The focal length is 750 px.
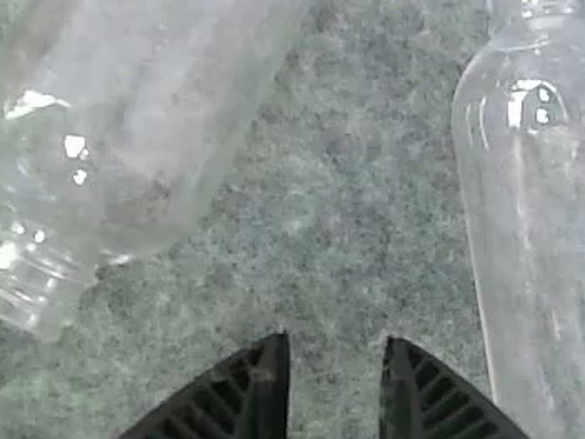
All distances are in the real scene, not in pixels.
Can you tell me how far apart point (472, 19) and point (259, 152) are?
6.5 cm

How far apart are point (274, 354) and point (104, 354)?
0.040 meters

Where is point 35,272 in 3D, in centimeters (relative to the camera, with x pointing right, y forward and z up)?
(-4.9, 14.9, -1.0)

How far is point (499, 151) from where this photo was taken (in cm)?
17.7

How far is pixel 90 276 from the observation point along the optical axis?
0.151 meters

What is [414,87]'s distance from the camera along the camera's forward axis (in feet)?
0.575

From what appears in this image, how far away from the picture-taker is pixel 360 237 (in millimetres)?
164

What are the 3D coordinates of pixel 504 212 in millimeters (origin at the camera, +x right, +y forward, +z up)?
(50, 173, 2)

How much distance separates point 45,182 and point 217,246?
0.035 metres

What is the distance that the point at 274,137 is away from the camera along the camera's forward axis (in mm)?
165

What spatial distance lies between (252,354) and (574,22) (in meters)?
0.125

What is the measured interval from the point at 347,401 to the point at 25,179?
7.7 cm

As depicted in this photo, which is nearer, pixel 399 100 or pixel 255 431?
pixel 255 431

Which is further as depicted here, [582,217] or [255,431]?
[582,217]

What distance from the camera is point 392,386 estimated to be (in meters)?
0.121

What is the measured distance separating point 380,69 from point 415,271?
1.88 inches

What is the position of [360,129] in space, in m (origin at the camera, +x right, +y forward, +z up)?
(0.015, 0.170, 0.020)

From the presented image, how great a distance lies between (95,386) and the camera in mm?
146

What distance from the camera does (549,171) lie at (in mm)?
178

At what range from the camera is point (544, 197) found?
176mm

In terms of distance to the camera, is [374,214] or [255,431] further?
[374,214]
